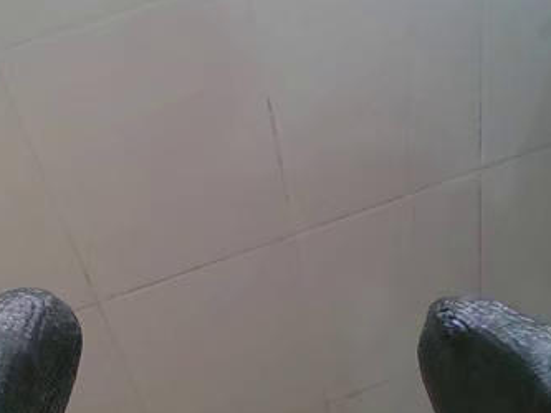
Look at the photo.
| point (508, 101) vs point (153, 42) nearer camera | point (153, 42) |
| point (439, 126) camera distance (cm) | 64.9 |
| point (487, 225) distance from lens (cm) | 74.5 |
